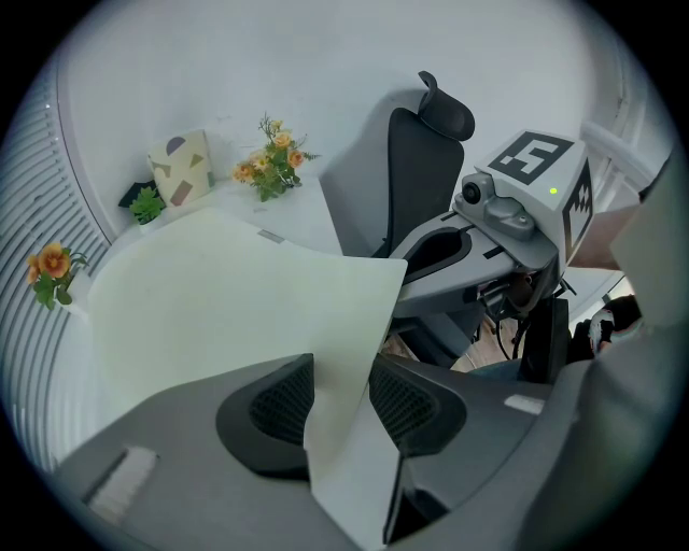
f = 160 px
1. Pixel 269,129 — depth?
28.4 centimetres.
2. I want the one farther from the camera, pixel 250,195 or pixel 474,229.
Pixel 250,195.
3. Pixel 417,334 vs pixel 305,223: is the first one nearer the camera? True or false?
False.
